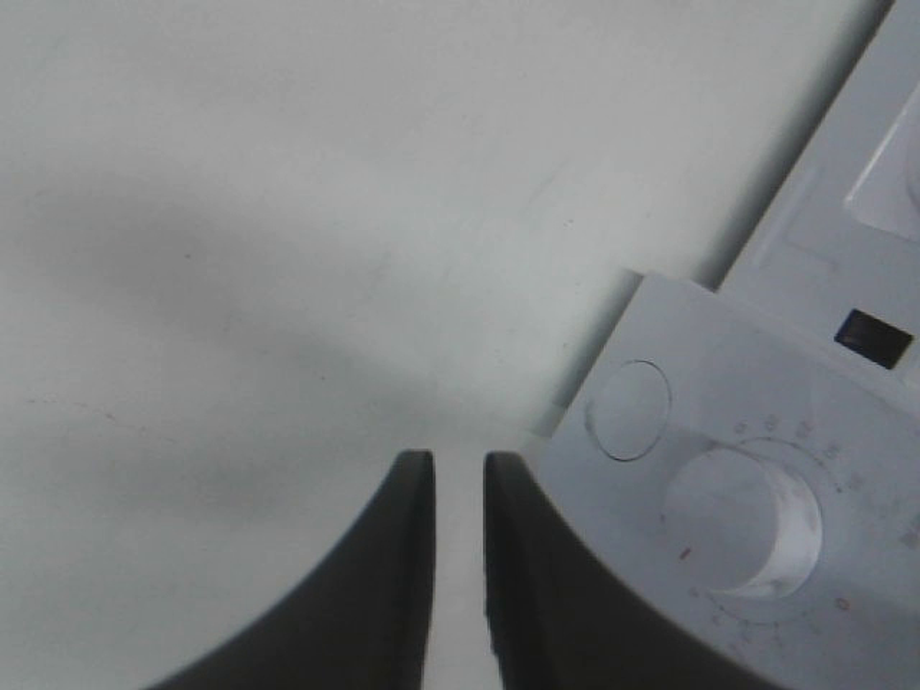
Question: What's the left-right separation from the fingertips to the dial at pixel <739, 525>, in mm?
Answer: 71 mm right

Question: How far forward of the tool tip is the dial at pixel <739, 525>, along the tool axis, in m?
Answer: 0.048 m

